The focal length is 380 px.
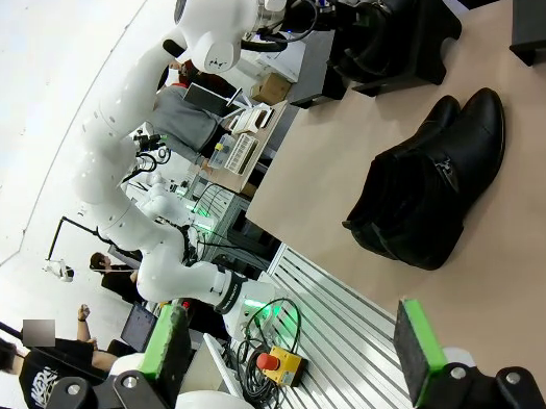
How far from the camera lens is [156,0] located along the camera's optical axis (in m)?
4.65

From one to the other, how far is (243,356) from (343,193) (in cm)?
58.2

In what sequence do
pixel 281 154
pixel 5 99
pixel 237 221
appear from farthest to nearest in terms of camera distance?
pixel 5 99
pixel 237 221
pixel 281 154

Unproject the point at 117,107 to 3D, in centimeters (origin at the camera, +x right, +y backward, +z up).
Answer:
(-31.4, -70.1, 19.6)

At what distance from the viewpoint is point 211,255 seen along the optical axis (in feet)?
6.94

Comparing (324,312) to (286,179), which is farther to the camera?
(286,179)

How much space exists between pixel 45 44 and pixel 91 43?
27.78 inches

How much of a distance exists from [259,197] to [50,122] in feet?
15.24

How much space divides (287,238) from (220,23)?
0.51m

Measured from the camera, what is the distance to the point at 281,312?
1.02 metres

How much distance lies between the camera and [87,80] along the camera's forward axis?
4.60 metres

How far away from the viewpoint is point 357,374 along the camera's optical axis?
2.162 feet

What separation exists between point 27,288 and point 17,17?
382.9 cm

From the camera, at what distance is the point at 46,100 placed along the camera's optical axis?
446.3 centimetres

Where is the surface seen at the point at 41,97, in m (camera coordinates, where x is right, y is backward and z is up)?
(-3.233, -4.434, 1.503)

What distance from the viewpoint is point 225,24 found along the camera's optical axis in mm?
568

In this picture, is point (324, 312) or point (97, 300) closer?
point (324, 312)

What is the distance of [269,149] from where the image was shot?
2.24m

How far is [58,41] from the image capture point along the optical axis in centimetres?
436.2

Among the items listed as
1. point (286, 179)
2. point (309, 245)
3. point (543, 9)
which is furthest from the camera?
point (286, 179)

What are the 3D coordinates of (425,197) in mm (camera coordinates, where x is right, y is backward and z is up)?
(178, -417, 9)

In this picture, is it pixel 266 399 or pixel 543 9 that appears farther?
pixel 266 399

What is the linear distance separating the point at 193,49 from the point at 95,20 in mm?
5090
